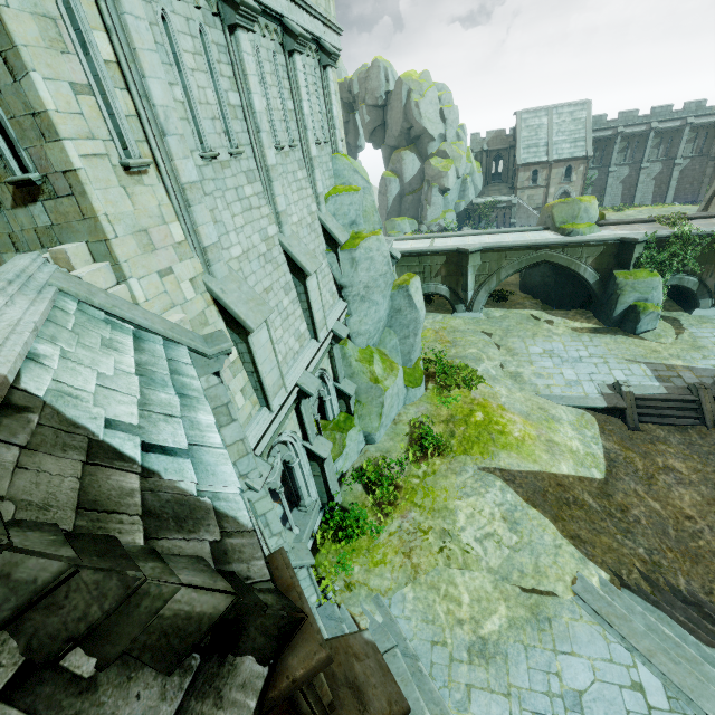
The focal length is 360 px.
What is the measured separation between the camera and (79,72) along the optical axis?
4.86 metres

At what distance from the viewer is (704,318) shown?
21547 millimetres

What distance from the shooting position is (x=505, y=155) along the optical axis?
5122 centimetres

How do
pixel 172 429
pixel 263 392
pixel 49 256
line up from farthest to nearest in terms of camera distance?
pixel 263 392 → pixel 49 256 → pixel 172 429

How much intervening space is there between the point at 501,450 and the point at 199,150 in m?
13.6

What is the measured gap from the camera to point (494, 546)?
37.3 ft

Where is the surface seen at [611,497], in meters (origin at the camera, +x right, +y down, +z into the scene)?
(9.49, 5.24, 13.35)

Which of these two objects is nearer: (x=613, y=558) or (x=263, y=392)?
(x=263, y=392)

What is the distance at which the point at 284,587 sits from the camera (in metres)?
2.32

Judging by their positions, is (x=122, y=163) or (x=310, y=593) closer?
(x=122, y=163)

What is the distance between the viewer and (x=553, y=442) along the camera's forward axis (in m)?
14.9

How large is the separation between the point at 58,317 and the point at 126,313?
46.1 inches

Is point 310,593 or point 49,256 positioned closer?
point 49,256

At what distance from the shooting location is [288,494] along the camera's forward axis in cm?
1344

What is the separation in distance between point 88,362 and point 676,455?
19698 millimetres

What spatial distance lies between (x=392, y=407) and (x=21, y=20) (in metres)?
13.9

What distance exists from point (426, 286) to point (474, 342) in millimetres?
5821

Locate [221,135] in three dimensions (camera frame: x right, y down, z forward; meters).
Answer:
(-2.92, -4.78, 7.70)

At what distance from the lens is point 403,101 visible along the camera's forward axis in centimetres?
4744

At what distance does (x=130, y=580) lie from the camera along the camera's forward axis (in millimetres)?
1704

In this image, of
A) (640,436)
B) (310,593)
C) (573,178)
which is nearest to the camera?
(310,593)

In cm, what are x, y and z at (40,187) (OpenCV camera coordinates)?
(-455, -245, 514)

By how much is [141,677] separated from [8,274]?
4479 mm
